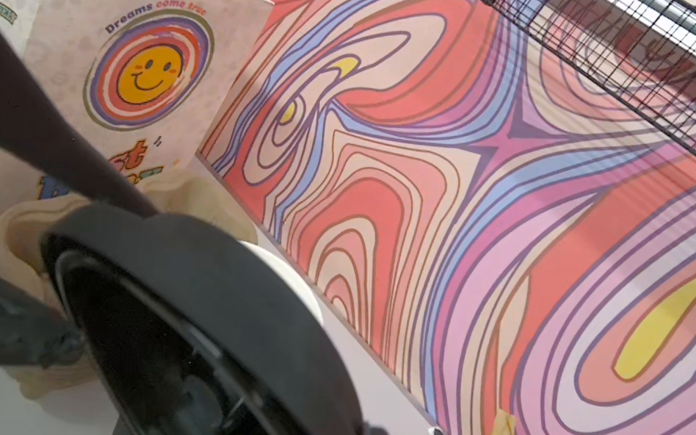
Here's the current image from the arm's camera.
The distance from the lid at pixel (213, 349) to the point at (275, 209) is 63.3 cm.
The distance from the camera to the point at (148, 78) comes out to 39.5 cm.
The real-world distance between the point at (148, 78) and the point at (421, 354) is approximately 43.7 cm.
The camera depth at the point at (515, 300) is 57.5 cm.
